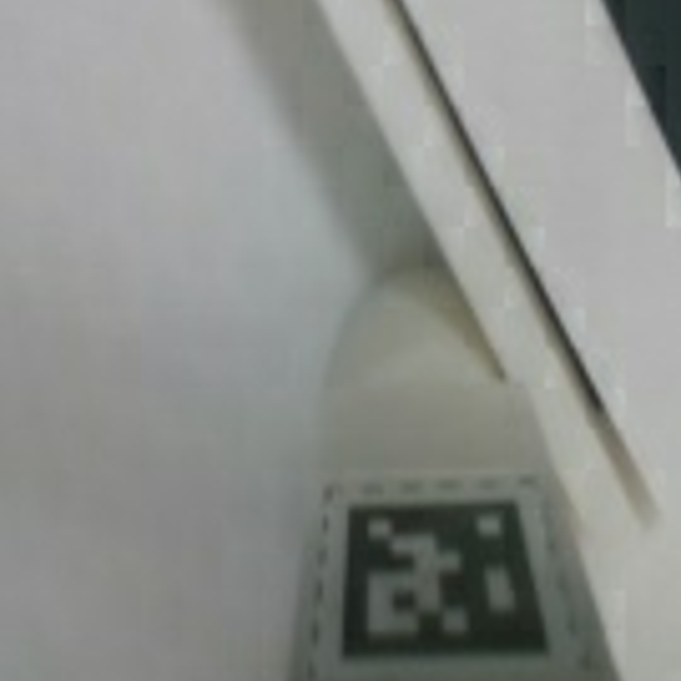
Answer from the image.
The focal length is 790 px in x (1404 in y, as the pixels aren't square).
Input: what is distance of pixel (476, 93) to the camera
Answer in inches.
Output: About 4.4 in
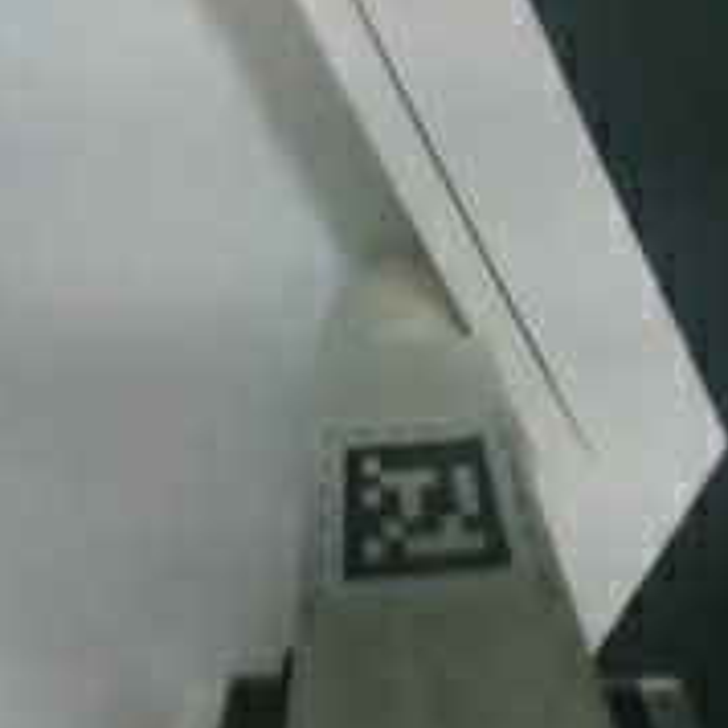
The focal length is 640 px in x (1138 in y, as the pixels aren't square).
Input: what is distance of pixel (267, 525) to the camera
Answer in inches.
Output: About 5.9 in
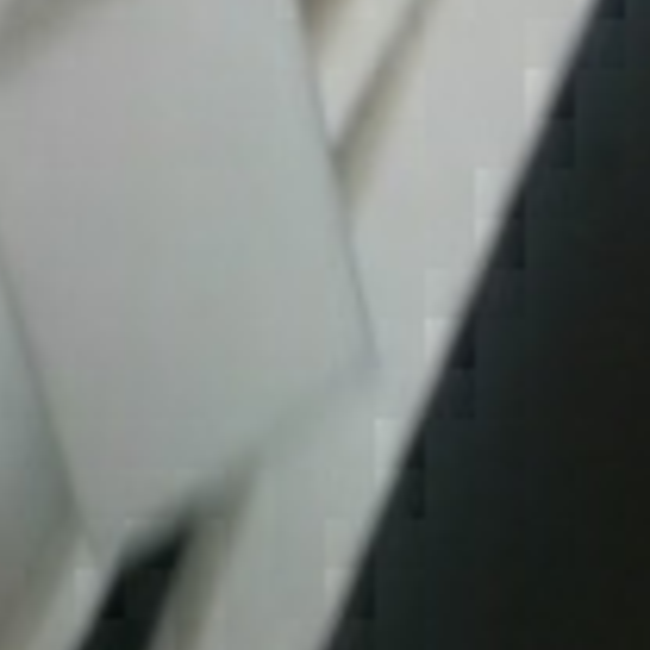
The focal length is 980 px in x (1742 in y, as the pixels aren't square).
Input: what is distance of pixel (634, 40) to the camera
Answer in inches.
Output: About 7.5 in
